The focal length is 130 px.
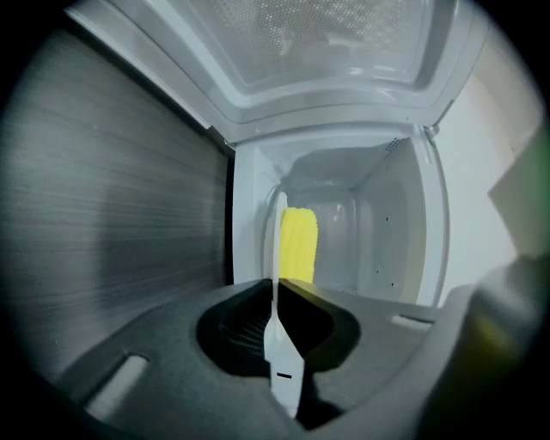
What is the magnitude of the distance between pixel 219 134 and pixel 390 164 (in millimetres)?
219

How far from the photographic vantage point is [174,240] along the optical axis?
0.093 metres

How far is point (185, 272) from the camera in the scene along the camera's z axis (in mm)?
100

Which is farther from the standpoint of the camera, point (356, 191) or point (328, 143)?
point (356, 191)

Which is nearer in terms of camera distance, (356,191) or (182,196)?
(182,196)

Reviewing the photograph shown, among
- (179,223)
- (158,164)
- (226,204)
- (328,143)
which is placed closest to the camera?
(158,164)

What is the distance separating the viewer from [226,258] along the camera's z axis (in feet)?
0.504

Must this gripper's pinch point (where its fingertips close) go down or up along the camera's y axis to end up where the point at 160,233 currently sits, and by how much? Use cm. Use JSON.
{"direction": "up", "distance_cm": 4.2}

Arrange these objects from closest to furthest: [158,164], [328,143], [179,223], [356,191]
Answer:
1. [158,164]
2. [179,223]
3. [328,143]
4. [356,191]

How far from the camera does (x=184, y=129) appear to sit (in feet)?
0.306

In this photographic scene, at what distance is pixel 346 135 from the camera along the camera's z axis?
11.0 cm

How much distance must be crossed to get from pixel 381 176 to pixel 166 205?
0.950 feet

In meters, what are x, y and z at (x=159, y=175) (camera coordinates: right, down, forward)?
(-0.091, -0.034, 0.079)

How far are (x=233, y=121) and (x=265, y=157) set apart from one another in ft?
0.202

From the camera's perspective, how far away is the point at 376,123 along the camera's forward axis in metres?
0.088

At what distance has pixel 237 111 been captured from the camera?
3.72 inches

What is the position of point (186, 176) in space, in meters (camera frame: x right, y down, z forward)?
(-0.082, -0.039, 0.104)

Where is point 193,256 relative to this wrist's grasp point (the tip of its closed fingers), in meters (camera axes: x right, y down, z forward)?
(-0.086, -0.017, 0.001)

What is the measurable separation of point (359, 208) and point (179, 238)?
14.56 inches

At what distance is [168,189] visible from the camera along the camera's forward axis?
0.286 feet

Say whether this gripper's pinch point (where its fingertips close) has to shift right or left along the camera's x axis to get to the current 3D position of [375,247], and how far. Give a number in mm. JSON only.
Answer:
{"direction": "right", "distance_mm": 211}

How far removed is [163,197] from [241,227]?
0.260 feet

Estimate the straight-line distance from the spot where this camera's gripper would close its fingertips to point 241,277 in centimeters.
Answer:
5.4

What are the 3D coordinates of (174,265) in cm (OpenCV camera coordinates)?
(-8.6, 4.0, 9.1)

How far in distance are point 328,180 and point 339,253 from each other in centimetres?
20.3

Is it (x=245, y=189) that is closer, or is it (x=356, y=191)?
(x=245, y=189)

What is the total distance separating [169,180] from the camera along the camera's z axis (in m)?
0.088
